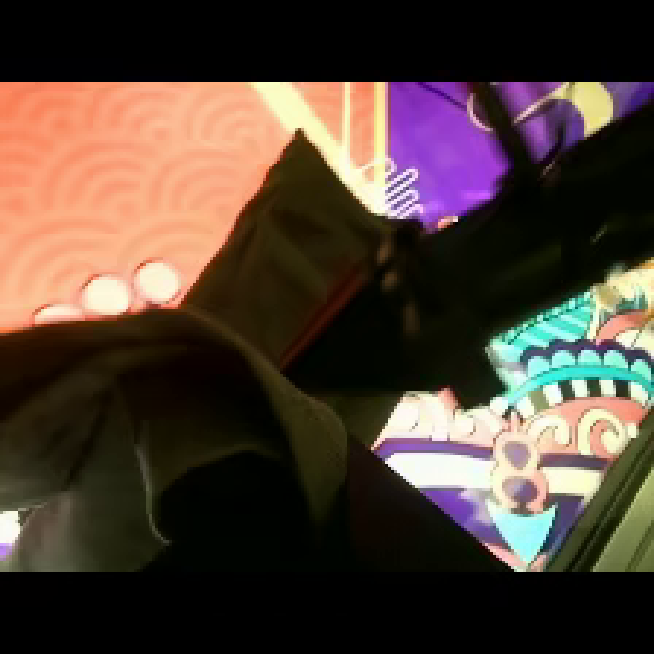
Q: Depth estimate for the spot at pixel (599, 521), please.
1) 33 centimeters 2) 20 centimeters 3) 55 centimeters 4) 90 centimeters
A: 3) 55 centimeters
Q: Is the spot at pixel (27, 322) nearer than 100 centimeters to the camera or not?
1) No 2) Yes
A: 2) Yes
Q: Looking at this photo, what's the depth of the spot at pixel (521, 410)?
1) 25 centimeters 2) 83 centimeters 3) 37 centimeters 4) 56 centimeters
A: 4) 56 centimeters
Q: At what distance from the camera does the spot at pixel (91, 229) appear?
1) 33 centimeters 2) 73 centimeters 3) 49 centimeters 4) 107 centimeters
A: 3) 49 centimeters
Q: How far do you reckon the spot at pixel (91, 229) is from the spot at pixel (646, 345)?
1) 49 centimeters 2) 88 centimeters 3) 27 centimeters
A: 1) 49 centimeters
